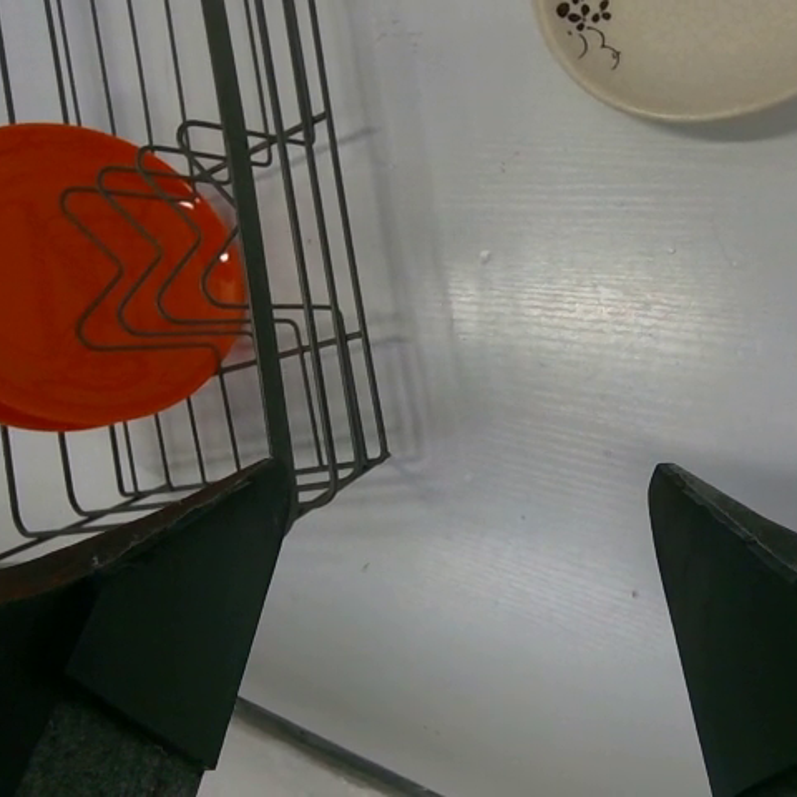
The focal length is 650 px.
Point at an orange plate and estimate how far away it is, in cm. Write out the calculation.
Location: (57, 264)
Edges: (95, 132), (95, 425)
Apparent size = 425 - 132 = 293 px
True size ~ 15.2 cm
Distance = focal length * true size / apparent size = 650 * 15.2 / 293 = 33.7 cm
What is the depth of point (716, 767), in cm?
10.4
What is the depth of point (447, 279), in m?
0.315
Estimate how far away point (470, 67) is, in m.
0.301
